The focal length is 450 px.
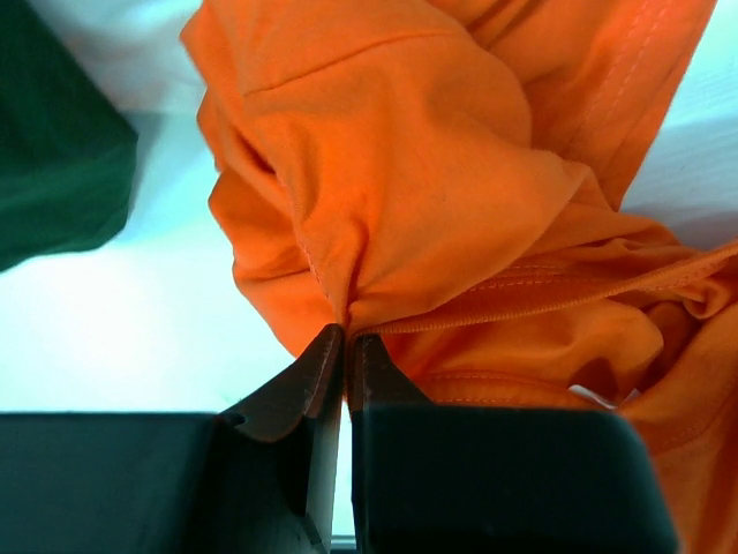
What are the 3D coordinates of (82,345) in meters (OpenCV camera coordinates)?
(-0.183, 0.040, 0.289)

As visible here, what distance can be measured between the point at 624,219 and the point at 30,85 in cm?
19.4

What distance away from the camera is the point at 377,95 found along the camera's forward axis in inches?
5.04

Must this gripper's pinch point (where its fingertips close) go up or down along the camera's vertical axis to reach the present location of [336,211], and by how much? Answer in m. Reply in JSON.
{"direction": "up", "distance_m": 0.039}

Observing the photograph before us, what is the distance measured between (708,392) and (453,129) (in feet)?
0.494

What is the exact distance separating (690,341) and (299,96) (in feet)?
0.588

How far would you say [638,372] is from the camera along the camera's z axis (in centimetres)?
17.8

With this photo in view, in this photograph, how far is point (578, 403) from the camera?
175 mm

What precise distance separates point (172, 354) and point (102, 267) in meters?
0.065

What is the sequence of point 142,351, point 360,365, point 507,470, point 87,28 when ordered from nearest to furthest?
point 507,470
point 360,365
point 87,28
point 142,351

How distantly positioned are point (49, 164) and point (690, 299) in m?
0.234

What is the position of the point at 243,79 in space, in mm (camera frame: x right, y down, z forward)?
(-37, -62, 136)

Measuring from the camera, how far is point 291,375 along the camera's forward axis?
0.100 metres

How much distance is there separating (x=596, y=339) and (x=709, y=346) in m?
0.050

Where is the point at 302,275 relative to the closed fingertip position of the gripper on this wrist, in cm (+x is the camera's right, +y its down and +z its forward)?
(-1.8, -2.0, 2.2)

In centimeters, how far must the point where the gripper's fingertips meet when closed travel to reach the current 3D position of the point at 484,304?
4.8

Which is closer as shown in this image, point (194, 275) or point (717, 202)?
point (717, 202)

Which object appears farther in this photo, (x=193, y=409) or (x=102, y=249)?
(x=193, y=409)

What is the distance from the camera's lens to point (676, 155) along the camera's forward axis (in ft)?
0.523

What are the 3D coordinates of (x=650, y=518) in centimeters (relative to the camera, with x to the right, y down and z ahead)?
(1.9, 1.6, 3.0)

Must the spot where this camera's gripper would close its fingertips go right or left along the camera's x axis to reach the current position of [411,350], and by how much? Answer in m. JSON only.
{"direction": "right", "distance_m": 0.022}

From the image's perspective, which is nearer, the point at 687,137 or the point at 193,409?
the point at 687,137

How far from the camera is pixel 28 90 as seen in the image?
126mm

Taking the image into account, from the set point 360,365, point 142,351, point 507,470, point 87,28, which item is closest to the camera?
point 507,470

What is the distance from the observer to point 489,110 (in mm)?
134

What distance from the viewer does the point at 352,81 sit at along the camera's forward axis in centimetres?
12.8

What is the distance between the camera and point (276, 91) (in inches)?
5.17
